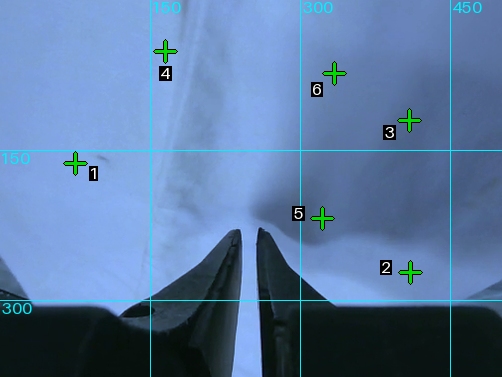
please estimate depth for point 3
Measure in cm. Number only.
10.6
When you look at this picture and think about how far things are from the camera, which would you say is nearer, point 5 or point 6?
point 6
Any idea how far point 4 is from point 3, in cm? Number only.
7.1
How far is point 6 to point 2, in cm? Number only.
9.3
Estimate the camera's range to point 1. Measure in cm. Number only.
16.4
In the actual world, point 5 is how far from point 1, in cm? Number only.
10.4
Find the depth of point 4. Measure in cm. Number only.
11.2
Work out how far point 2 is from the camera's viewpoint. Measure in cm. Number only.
15.4
